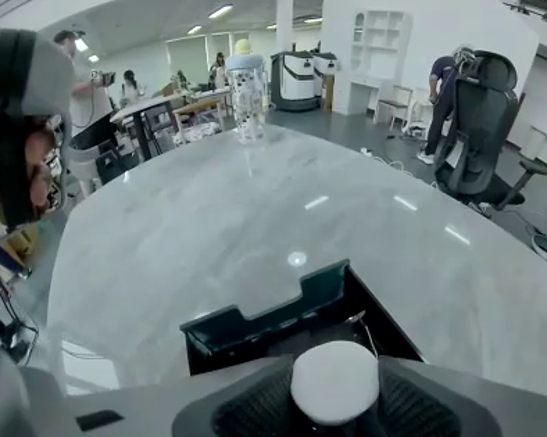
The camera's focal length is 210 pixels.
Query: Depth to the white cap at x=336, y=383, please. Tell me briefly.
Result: I'd estimate 7.3 centimeters.
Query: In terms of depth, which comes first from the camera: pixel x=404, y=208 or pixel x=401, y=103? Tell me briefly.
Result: pixel x=404, y=208
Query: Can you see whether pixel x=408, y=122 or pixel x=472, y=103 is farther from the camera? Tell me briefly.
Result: Pixel x=408, y=122 is the more distant one.
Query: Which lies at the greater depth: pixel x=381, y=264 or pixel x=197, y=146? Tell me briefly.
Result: Pixel x=197, y=146 sits farther back.
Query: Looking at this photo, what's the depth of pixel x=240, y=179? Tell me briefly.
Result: I'd say 44.4 centimeters.
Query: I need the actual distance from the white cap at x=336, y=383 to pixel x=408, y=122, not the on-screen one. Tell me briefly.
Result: approx 396.6 centimeters
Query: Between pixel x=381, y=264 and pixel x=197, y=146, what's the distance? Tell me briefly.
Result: About 60.8 centimeters apart.
